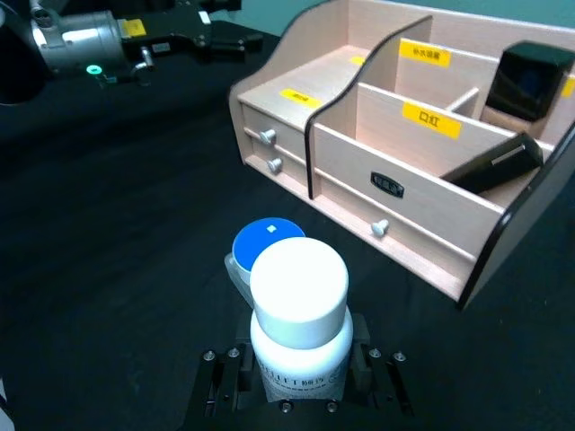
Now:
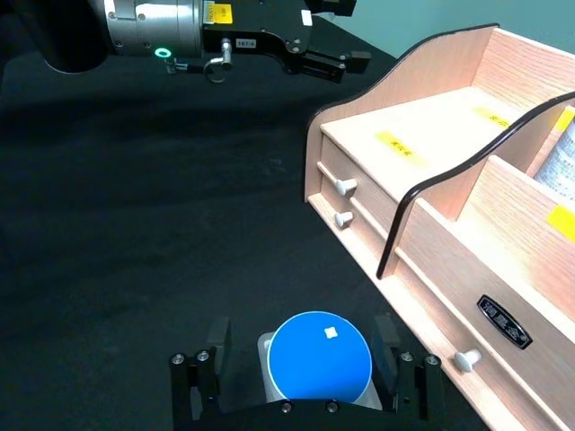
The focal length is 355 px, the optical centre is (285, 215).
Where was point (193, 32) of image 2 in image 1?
[115, 47]
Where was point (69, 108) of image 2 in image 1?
[13, 144]
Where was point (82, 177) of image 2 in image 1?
[48, 194]
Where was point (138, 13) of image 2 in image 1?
[66, 40]
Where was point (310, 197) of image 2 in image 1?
[246, 159]
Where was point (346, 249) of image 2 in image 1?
[283, 188]
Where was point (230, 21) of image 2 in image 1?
[143, 32]
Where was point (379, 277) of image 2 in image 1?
[311, 198]
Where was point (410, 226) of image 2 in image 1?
[317, 147]
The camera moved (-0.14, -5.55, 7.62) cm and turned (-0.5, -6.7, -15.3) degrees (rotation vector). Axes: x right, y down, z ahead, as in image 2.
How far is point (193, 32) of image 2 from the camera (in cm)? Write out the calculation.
In image 1: (115, 47)
Lens distortion: small
Without the rotation = (115, 47) rotated by (0.5, 6.7, 15.3) degrees = (210, 18)
Shift in x = 210 - 193 = 17 px
Pixels from centre = 210 - 285 = -75 px
Depth = (focal length × move right - pixels from centre × move ahead) / shift = (355 × (-0.14) - (-75) × 7.62) / 17 = (-49.7 - (-571.5)) / 17 = 521.8 / 17 = 30.7 cm
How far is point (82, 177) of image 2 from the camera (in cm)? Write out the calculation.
In image 1: (48, 194)
Lens distortion: small
Without the rotation = (48, 194) rotated by (0.5, 6.7, 15.3) degrees = (116, 140)
Shift in y = 140 - 177 = -37 px
Pixels from centre = 140 - 215 = -75 px
Depth = (focal length × move down - pixels from centre × move ahead) / shift = (355 × (-5.55) - (-75) × 7.62) / (-37) = (-1970.25 - (-571.5)) / (-37) = -1398.75 / (-37) = 37.8 cm
